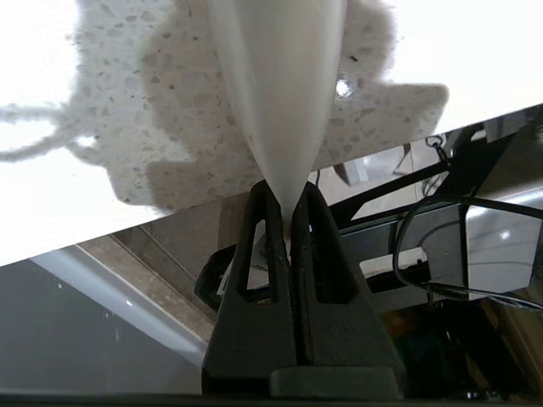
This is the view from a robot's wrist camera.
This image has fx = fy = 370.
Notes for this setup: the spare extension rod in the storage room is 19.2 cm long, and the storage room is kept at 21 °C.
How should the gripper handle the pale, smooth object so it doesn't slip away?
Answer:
Hold it firmly but gently by its narrow end and move it slowly.
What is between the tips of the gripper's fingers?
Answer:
A whitish, tapered object
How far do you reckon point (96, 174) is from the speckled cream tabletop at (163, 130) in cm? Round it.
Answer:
Around 3 cm.
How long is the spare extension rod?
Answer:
19.2 cm
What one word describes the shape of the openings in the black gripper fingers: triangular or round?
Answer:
Triangular
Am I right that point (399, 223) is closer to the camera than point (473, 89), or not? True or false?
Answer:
False.
